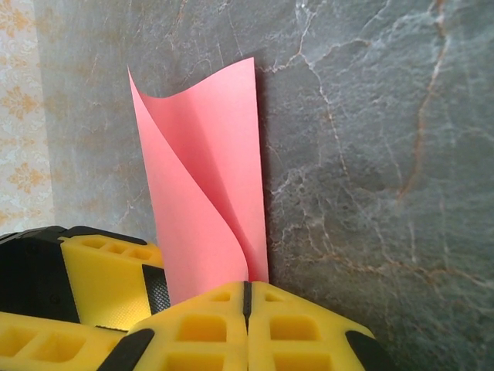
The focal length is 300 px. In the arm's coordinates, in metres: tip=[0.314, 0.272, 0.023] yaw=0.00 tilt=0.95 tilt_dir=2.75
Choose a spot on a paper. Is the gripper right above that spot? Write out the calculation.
Paper: pixel (197, 133)
Going straight down, the gripper lands at: (267, 290)
Offset right in the picture: about -0.031 m
Offset up in the picture: about 0.051 m
Picture right, in the arm's axes = (cos(yaw), sin(yaw)) = (cos(0.00), sin(0.00)) = (1.000, 0.000)
Picture up, in the arm's axes = (-sin(yaw), cos(yaw)) = (0.000, 1.000)
Move = offset right * picture right + offset up * picture up = -0.031 * (1.000, 0.000) + 0.051 * (0.000, 1.000) = (-0.031, 0.051) m
New position = tip + move = (0.314, 0.272) + (-0.031, 0.051) = (0.283, 0.323) m
Distance to move = sqrt((-0.031)^2 + 0.051^2) = 0.060 m
Lined up (within 0.02 m)? 0.060 >= 0.02, so no
